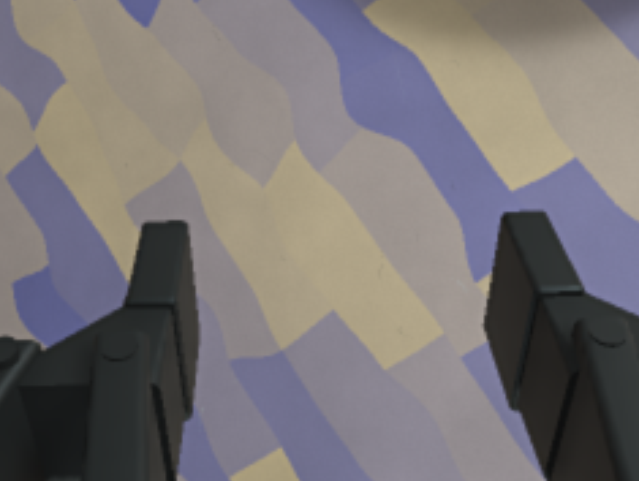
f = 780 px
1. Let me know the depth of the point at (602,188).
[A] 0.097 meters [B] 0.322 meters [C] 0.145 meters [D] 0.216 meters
[D]
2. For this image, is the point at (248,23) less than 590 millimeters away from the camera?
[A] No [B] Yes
[B]
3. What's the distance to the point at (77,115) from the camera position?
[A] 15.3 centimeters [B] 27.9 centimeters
[B]
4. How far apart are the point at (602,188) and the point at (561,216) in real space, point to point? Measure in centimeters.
1.3 centimeters
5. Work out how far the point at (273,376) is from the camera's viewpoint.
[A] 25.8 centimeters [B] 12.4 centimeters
[A]
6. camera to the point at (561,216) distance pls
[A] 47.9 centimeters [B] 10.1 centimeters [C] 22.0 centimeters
[C]
